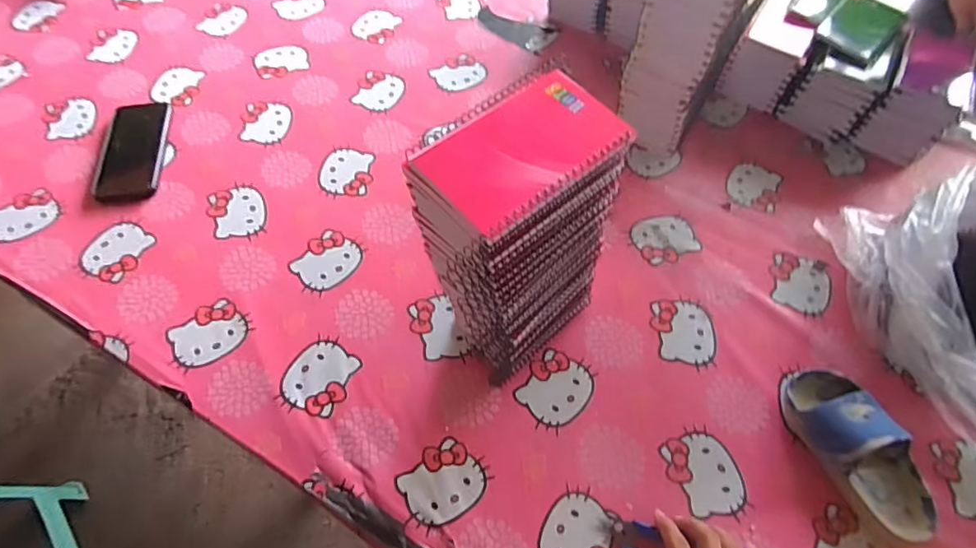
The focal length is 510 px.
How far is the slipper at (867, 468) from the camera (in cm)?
49.4
